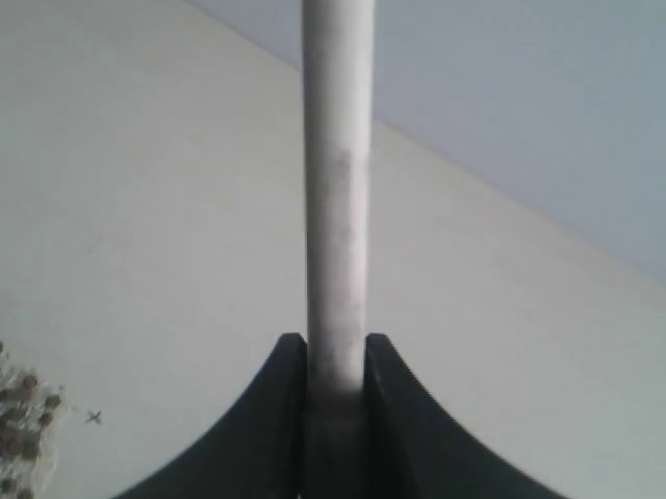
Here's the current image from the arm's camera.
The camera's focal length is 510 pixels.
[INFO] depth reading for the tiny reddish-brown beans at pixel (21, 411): 29.0cm.
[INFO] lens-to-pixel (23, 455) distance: 28.0cm.
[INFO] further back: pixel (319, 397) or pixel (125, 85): Pixel (125, 85).
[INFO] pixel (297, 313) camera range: 38.6cm.
